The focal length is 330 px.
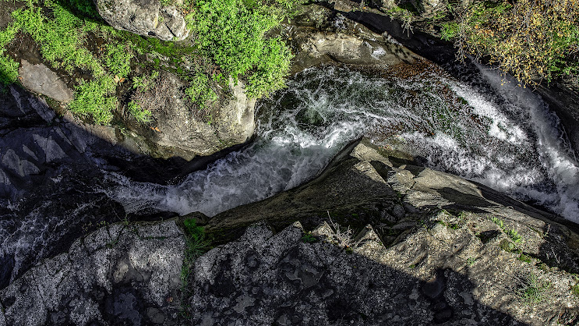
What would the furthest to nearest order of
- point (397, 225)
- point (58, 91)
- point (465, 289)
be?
point (58, 91)
point (397, 225)
point (465, 289)

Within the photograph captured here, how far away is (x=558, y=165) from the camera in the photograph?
8.89m

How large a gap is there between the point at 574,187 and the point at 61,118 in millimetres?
13560

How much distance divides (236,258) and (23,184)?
7045mm

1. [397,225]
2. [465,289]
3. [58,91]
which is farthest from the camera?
[58,91]

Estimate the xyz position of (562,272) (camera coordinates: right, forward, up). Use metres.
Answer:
(4.09, 4.94, -1.64)

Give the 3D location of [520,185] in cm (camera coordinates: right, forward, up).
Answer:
(637, 907, -61)

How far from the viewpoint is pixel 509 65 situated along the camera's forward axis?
24.9 feet

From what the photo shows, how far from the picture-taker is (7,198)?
8.81 m

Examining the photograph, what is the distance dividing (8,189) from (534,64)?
523 inches

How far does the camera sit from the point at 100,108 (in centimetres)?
834

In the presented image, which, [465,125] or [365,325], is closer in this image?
[365,325]

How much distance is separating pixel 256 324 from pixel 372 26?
7.56m

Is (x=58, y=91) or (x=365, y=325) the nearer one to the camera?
(x=365, y=325)

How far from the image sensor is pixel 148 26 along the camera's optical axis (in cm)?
694

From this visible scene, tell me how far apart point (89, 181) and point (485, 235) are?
30.8 feet

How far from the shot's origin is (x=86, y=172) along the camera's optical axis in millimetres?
9006

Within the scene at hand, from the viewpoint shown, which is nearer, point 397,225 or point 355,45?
point 397,225

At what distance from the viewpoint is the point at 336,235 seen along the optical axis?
17.1 feet

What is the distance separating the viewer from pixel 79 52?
805cm

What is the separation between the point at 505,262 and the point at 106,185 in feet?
30.8

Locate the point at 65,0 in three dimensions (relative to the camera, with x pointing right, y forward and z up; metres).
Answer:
(-5.28, 7.88, 3.84)

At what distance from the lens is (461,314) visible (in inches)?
188
